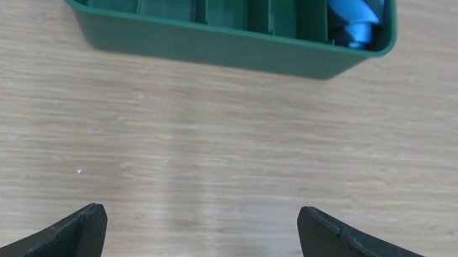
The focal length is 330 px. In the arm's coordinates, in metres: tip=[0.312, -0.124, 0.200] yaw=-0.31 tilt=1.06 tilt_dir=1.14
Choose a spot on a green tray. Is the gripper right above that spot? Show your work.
Green tray: at (260, 21)
Going straight down, the gripper lands at: (164, 224)
Gap right in the picture ≈ 0.090 m
Gap up in the picture ≈ 0.205 m
Picture right, in the arm's axes = (cos(yaw), sin(yaw)) = (cos(-0.31), sin(-0.31)) = (0.952, -0.305)
Picture up, in the arm's axes = (-sin(yaw), cos(yaw)) = (0.305, 0.952)
Move = gap right * picture right + gap up * picture up = 0.090 * (0.952, -0.305) + 0.205 * (0.305, 0.952) = (0.148, 0.168) m
Target = tip + move = (0.312, -0.124) + (0.148, 0.168) = (0.460, 0.044) m
Length of the move = sqrt(0.148^2 + 0.168^2) = 0.224 m
Lined up (within 0.02 m)? 0.224 >= 0.02, so no
